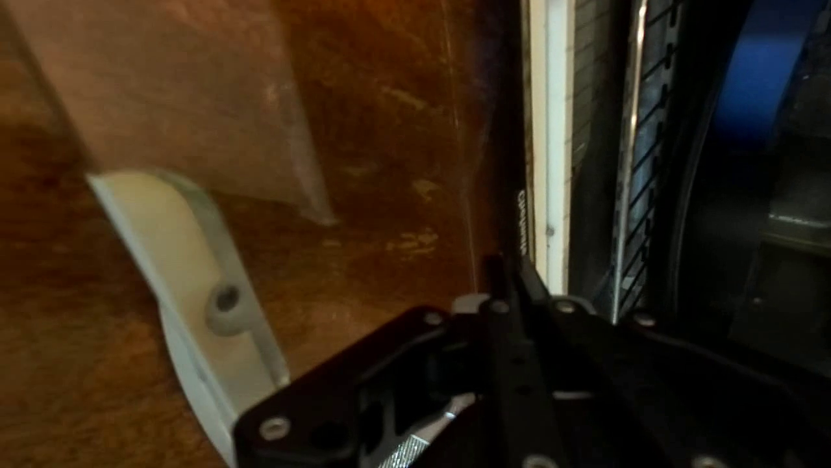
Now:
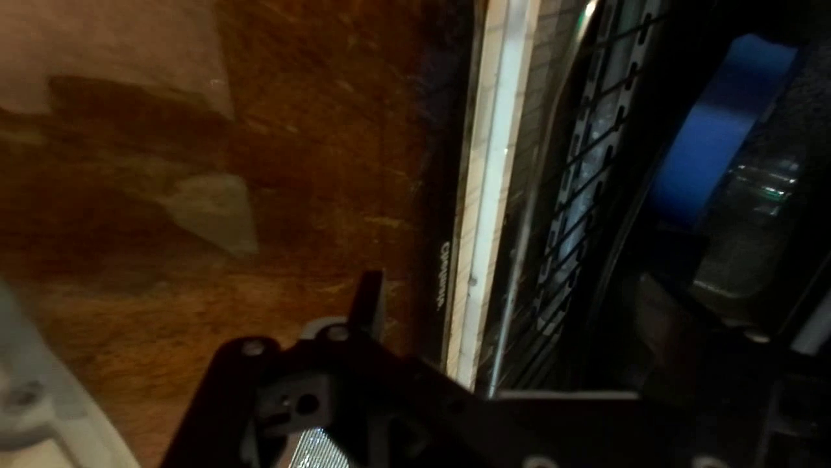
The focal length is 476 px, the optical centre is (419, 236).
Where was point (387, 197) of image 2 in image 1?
moved
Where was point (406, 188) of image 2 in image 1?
moved
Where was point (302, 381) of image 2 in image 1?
on the gripper
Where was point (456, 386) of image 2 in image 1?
on the gripper
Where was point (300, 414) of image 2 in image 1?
on the gripper
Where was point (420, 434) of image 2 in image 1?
on the gripper
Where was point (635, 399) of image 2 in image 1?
on the gripper
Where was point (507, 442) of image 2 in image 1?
on the gripper
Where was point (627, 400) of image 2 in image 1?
on the gripper
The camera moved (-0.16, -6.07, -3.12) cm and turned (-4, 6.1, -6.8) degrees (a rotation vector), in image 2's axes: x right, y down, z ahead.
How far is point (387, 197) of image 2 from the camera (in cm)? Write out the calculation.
Same point in image 1: it moved, so can't triangulate
Depth ≈ 20.4 cm
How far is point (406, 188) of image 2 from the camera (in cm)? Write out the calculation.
Same point in image 1: it moved, so can't triangulate
Depth ≈ 21.3 cm
